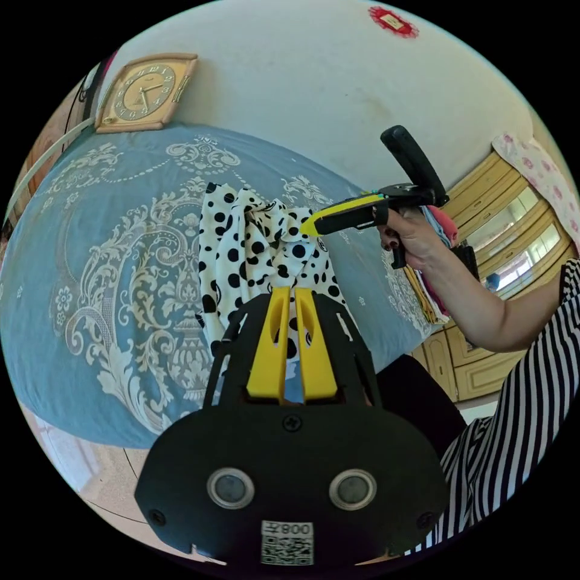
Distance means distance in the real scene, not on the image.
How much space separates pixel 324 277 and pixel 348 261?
148 millimetres

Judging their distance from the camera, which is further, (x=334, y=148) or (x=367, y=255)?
(x=334, y=148)

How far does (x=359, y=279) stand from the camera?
1.460 feet

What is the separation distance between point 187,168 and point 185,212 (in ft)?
0.615

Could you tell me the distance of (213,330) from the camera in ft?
0.656

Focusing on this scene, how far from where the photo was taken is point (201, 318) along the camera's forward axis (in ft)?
0.687

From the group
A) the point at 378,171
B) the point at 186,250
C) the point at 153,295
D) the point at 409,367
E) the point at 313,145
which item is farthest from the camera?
the point at 378,171

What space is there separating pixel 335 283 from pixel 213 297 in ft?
0.819

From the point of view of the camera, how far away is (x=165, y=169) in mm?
277

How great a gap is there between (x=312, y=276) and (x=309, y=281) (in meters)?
0.016

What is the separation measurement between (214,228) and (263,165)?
0.395 metres

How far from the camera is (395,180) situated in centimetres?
92.4

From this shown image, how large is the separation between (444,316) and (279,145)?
3.831 feet

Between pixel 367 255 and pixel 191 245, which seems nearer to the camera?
pixel 191 245

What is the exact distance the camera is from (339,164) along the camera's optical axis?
79.6cm

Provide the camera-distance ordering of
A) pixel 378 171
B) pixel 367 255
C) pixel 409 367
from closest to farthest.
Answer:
pixel 409 367 < pixel 367 255 < pixel 378 171

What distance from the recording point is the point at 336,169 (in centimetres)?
83.0

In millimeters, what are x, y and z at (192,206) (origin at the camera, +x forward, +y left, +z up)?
(284, 205, 184)

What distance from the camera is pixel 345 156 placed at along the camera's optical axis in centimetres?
74.8

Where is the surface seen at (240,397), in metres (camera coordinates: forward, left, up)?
(0.059, 0.021, -0.040)

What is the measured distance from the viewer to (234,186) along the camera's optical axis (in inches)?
14.43

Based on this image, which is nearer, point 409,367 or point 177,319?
point 177,319

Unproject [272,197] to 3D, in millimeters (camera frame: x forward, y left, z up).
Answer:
(414, 54, 267)
